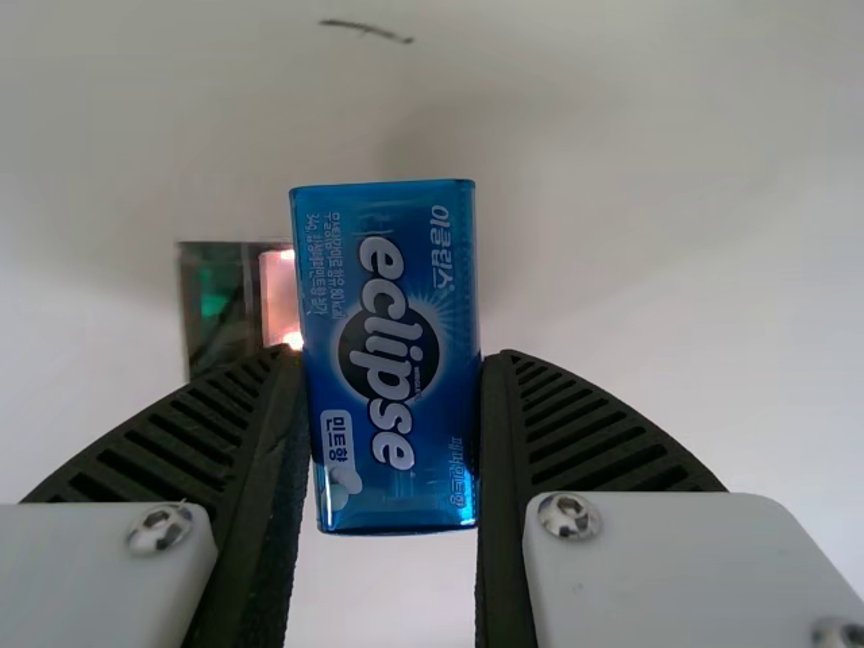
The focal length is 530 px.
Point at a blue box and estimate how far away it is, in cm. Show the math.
Position in the image: (385, 249)
Edge pixels: (381, 182), (399, 532)
Size in pixels = sqrt((399 - 381)^2 + (532 - 182)^2) = 350 px
Physical size ≈ 7.4 cm
Depth = focal length * physical size / size in pixels = 530 * 7.4 / 350 = 11.2 cm
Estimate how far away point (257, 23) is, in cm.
12.7
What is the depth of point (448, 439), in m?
0.11
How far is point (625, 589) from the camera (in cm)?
5.7
